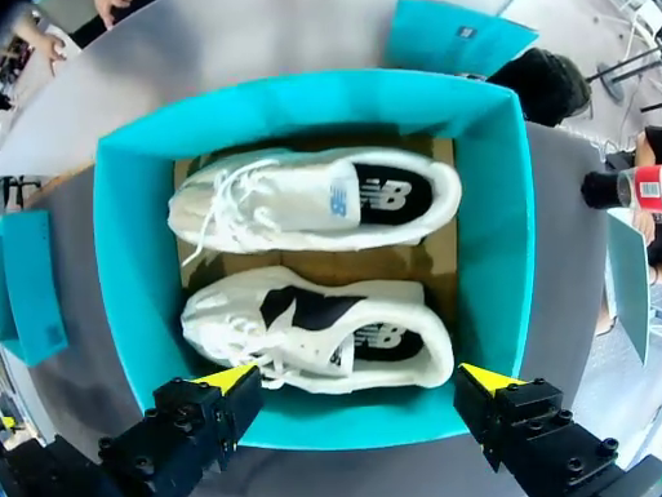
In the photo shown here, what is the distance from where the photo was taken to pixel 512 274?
18.8cm

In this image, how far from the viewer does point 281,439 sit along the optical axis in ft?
0.663

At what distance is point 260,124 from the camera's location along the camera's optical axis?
246mm

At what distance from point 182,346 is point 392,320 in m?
0.272

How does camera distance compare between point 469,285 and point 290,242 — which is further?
point 469,285

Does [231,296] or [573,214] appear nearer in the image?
[231,296]

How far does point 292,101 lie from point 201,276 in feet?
0.769

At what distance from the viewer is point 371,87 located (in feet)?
0.601

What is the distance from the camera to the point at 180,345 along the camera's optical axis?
29.7 centimetres

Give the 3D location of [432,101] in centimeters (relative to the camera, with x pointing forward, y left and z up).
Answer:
(19.8, -8.4, 12.9)

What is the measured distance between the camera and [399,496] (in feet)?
1.148

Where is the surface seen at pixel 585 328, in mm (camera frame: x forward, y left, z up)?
(298, -435, -130)

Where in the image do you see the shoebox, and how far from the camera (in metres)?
(502, 211), 0.200 metres

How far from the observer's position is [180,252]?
0.318 m

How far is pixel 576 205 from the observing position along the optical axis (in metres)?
0.284

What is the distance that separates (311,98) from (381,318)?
0.193 m

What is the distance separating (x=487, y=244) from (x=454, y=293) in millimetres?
94

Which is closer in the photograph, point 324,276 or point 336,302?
point 336,302
